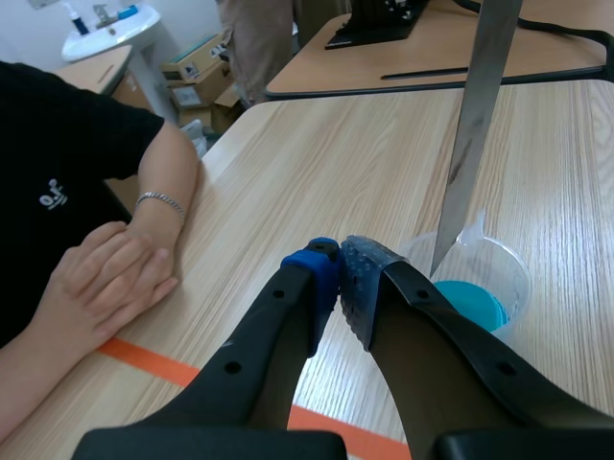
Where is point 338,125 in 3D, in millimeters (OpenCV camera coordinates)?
(46, -182, 608)

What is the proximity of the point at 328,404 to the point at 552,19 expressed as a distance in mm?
763

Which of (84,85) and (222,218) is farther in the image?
(84,85)

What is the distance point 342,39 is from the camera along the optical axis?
860mm

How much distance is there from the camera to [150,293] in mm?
404

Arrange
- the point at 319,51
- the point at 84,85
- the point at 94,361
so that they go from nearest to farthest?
the point at 94,361 → the point at 319,51 → the point at 84,85

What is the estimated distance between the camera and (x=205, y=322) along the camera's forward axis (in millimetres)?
395

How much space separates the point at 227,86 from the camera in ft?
7.45

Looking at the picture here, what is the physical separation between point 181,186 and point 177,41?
2122mm

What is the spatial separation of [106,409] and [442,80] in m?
0.65

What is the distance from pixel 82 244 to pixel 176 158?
238mm

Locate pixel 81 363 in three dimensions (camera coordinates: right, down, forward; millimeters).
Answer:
(-246, 136, 402)

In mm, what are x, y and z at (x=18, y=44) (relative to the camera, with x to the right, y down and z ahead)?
(-1444, -961, 1855)

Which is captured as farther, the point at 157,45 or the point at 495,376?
the point at 157,45

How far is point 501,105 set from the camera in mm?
527

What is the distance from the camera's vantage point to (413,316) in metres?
0.08

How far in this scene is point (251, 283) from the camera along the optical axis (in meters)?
0.42

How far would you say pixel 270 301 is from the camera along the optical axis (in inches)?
3.40

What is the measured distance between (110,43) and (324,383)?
2.12 metres

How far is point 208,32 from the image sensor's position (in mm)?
2347

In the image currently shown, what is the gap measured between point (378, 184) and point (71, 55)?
2.04 m

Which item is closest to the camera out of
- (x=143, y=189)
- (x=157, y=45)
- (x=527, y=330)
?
(x=527, y=330)

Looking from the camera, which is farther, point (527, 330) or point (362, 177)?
point (362, 177)
